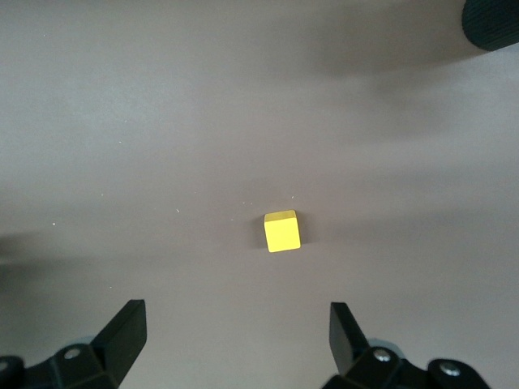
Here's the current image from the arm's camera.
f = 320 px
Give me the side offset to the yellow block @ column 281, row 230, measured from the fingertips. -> Estimate: 4.4cm right.
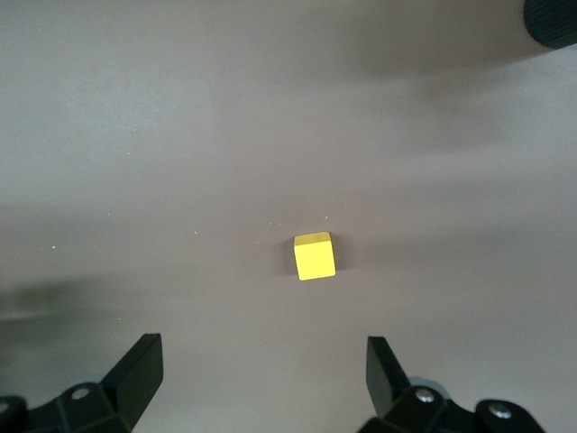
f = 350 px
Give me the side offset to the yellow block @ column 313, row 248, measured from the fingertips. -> Estimate: 4.3cm right.
